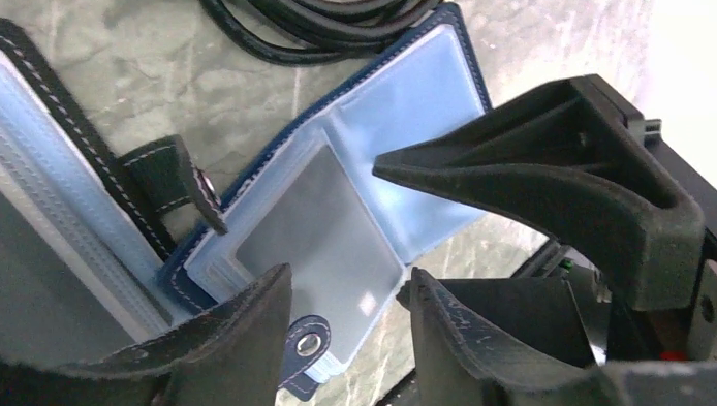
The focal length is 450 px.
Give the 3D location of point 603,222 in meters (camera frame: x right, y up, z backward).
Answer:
(0.053, -0.004, -0.094)

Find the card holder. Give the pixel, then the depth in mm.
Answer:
(403, 116), 176 mm

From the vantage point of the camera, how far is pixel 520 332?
0.177 metres

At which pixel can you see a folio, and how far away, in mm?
(24, 158), 106 mm

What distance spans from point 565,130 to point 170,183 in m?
0.125

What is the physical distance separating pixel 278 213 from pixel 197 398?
89 mm

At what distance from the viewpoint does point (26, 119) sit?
4.20 inches

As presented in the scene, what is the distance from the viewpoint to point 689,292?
83 millimetres

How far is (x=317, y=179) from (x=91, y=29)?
0.080 m

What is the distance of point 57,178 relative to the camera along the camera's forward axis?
0.113 metres

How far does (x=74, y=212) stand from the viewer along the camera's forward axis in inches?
4.56

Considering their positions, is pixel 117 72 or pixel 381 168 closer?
pixel 117 72

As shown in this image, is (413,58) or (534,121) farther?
(413,58)

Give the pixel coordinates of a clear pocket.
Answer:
(324, 231)

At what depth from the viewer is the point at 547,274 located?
1.254 ft

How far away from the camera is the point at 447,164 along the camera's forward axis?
15.5 cm

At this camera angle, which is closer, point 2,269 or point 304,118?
point 2,269

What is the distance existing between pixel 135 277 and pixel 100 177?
30 millimetres

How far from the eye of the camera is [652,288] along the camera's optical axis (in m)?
0.083

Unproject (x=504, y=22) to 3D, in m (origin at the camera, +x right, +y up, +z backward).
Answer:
(0.085, 0.104, -0.259)
